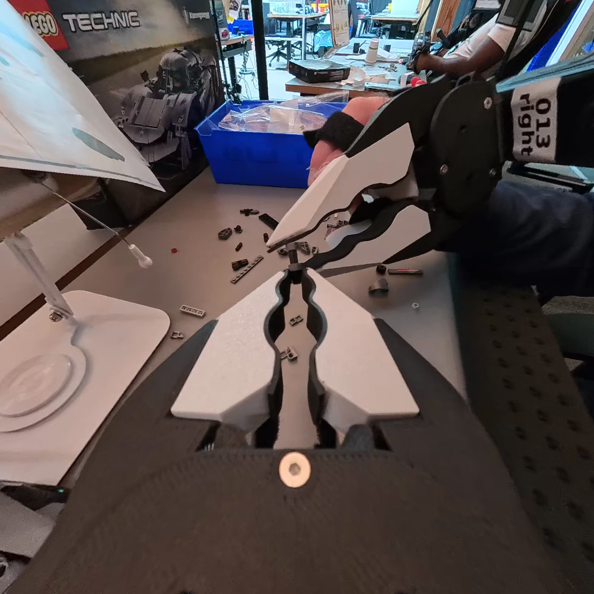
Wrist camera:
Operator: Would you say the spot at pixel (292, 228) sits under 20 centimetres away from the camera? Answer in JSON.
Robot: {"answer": true}
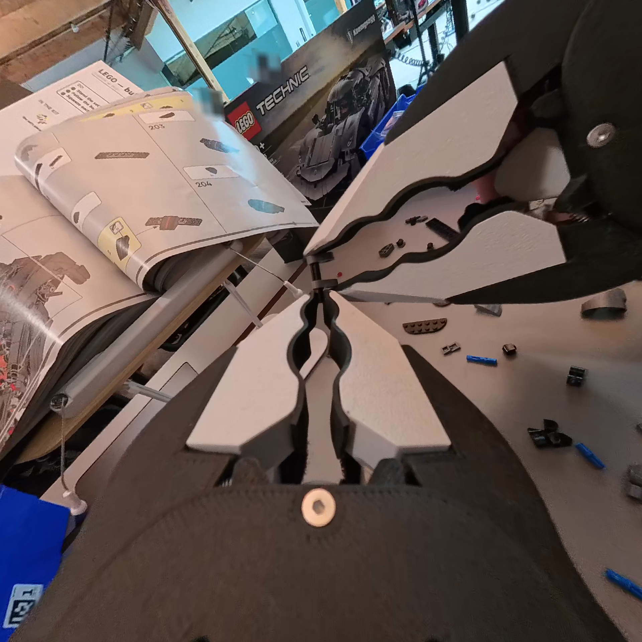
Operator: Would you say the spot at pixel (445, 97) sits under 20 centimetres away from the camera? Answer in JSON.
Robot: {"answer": true}
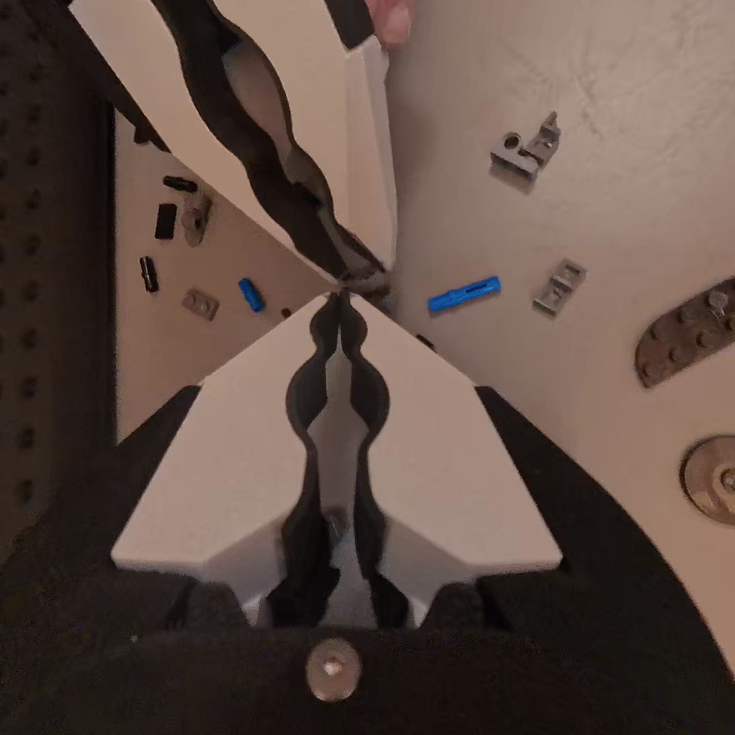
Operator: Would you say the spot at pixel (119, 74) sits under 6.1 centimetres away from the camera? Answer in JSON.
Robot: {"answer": false}
